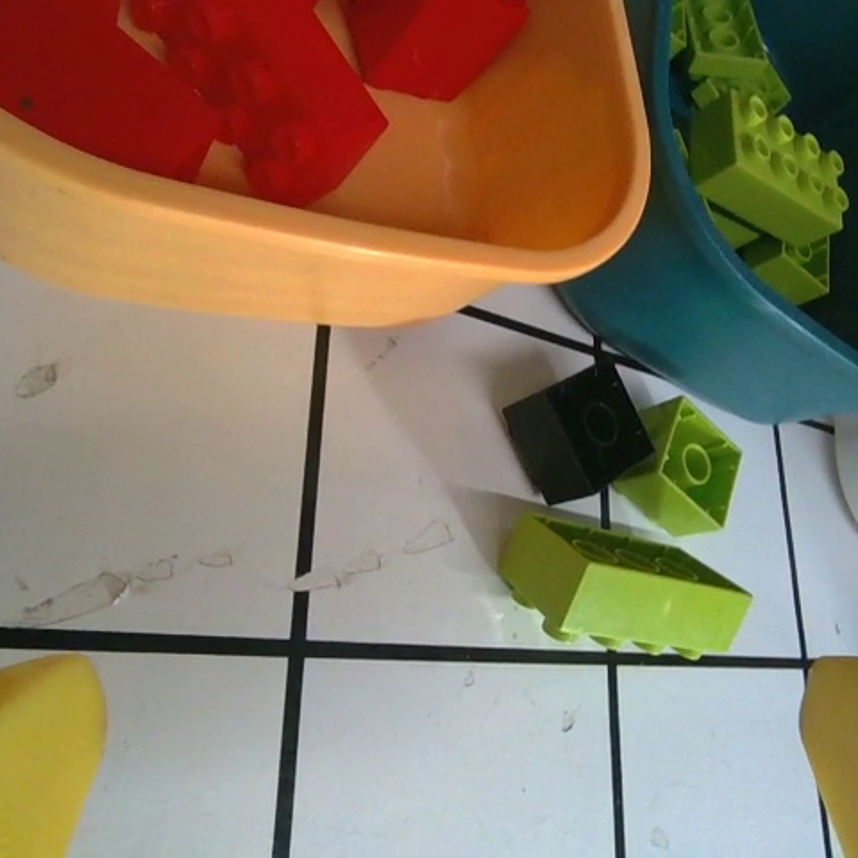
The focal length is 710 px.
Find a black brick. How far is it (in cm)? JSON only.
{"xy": [578, 429], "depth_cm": 19.6}
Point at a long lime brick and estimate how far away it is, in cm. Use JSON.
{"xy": [624, 587], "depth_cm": 17.6}
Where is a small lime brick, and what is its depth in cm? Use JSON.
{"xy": [683, 465], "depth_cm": 21.8}
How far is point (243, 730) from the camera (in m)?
0.151
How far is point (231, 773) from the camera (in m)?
0.148
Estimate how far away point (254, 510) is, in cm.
16.5
